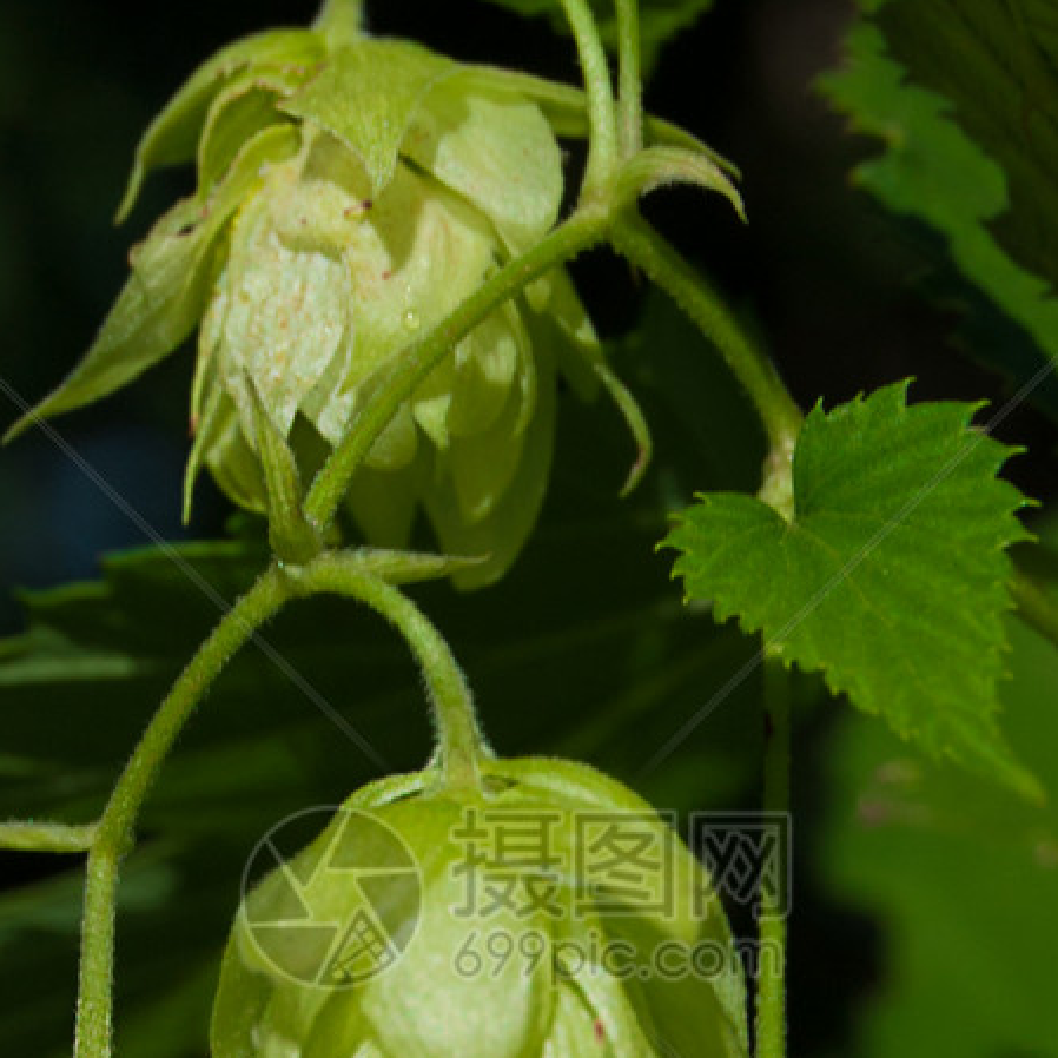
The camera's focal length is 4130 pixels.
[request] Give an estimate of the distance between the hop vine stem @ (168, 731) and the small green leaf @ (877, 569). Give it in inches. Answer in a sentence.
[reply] I get 1.3 in.
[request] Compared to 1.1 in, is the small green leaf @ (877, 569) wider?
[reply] No.
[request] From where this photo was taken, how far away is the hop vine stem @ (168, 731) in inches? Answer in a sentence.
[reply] I'd estimate 6.9 in.
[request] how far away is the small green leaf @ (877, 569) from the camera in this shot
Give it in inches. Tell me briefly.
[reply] Depth: 7.2 in.
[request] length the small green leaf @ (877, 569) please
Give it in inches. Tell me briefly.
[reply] Maybe 0.7 in.
